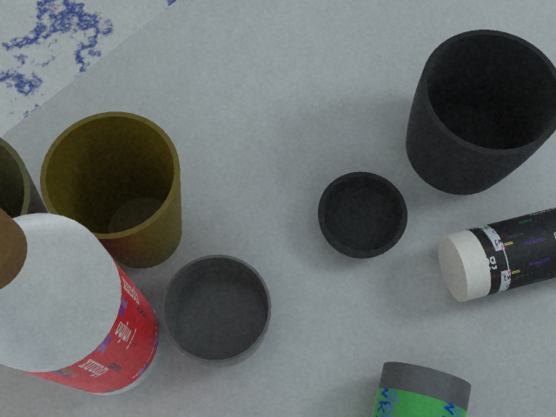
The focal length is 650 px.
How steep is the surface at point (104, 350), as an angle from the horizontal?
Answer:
90°
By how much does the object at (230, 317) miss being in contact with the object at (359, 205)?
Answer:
0.052 m
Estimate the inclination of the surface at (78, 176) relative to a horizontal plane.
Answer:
83°
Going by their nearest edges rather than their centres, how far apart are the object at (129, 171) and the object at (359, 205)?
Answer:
0.087 m
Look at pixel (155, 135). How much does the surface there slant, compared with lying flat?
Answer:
82°
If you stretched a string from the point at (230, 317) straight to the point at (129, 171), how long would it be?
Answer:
0.112 m
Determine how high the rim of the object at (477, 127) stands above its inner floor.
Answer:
0.075 m
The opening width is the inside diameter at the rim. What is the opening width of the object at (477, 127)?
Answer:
0.078 m
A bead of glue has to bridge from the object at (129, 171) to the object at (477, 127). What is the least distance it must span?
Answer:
0.147 m
